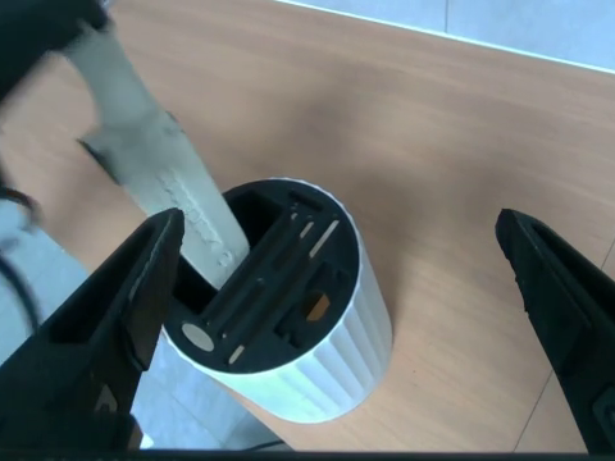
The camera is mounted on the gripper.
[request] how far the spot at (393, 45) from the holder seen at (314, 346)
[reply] 56.6 cm.
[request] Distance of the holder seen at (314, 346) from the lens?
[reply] 26.4 cm.
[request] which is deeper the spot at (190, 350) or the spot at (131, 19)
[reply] The spot at (131, 19).
